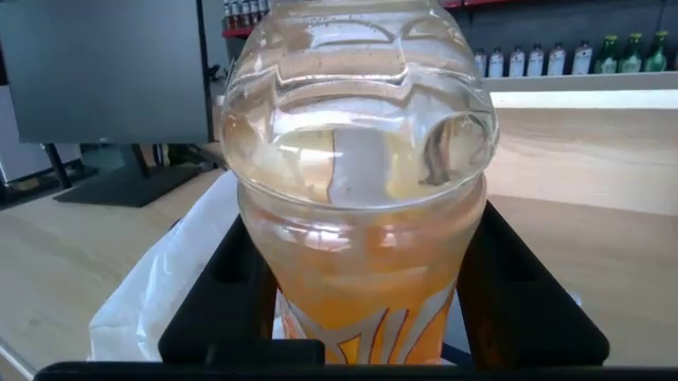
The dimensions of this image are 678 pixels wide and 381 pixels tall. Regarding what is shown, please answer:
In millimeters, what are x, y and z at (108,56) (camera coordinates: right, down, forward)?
(-446, -264, 666)

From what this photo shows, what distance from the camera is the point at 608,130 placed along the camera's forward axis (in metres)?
0.457

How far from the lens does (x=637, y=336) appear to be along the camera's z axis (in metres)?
0.291

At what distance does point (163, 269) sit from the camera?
355 millimetres

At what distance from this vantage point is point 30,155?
912 mm

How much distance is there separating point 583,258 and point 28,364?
0.583m

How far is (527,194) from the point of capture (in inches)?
21.10

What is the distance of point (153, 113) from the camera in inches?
25.92

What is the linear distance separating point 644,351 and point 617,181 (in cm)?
27.9

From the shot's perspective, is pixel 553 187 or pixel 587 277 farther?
pixel 553 187

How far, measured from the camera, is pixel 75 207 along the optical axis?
695 mm

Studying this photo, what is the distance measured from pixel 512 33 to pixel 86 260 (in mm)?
1996

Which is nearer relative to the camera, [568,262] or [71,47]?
[568,262]

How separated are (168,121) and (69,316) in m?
0.378

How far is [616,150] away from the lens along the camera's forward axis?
0.461 m

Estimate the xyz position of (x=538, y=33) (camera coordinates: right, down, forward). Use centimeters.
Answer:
(99.7, -79.2, 170.8)

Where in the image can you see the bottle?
(360, 159)
